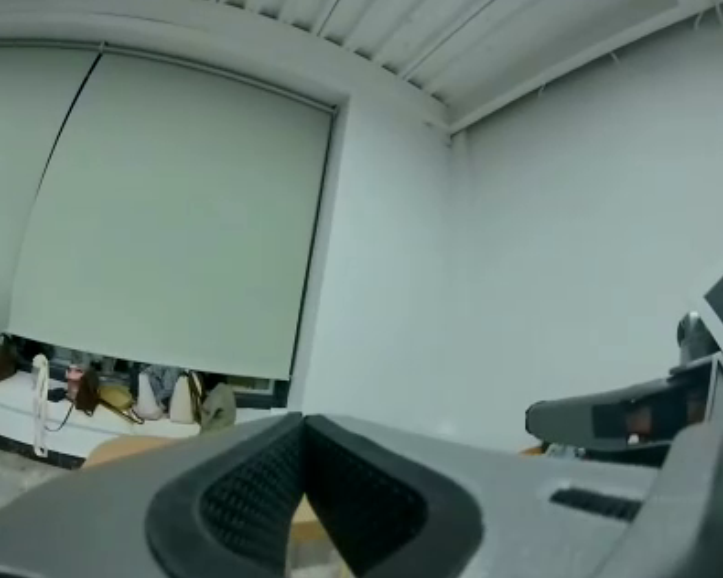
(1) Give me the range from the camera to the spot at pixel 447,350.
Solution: 2.10 m
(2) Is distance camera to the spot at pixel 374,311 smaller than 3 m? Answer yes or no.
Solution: Yes
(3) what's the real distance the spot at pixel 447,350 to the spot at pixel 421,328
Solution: 0.32 m
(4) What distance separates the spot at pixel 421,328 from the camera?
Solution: 1.98 m
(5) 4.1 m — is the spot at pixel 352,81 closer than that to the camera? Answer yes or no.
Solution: Yes
